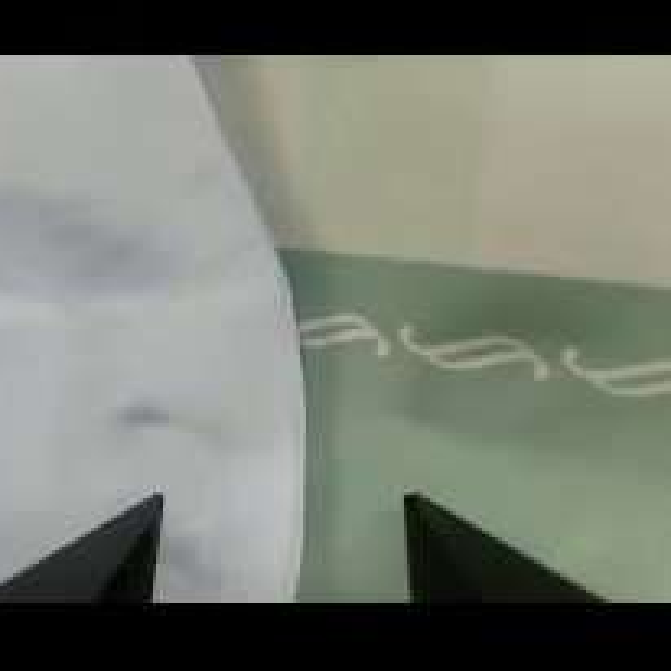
Camera distance of point column 24, row 434 (cm)? No need to be exact.
Point column 24, row 434 is at a depth of 22 cm.
Point column 457, row 255 is how far from the camera (cm)? No need to be exact.
The depth at point column 457, row 255 is 16 cm.
I want to know how far point column 337, row 343 is from the camera. (in cm) No need to be exact.
The estimated depth of point column 337, row 343 from the camera is 18 cm.
